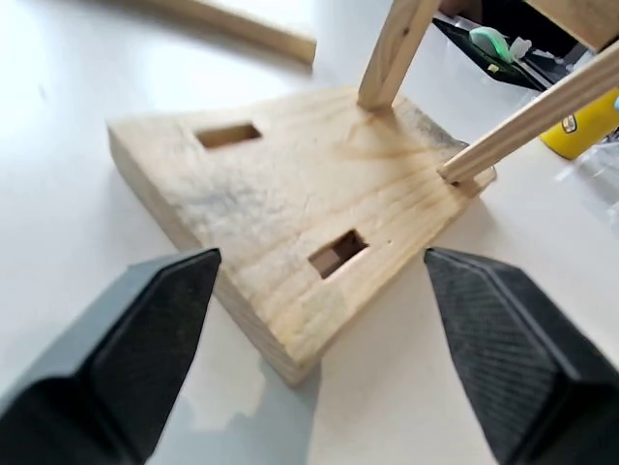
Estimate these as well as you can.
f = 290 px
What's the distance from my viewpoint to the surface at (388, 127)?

8.9 in from the camera.

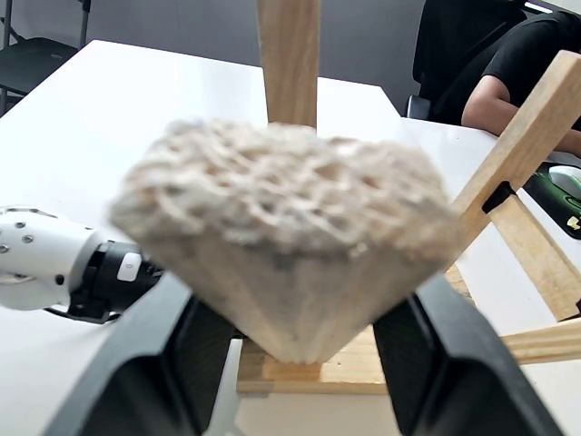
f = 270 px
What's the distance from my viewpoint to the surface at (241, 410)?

8.1 in from the camera.

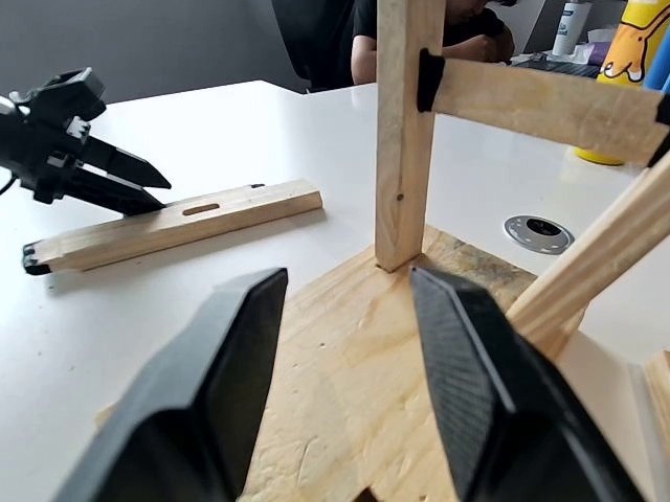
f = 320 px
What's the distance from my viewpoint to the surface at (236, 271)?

10.2 in from the camera.

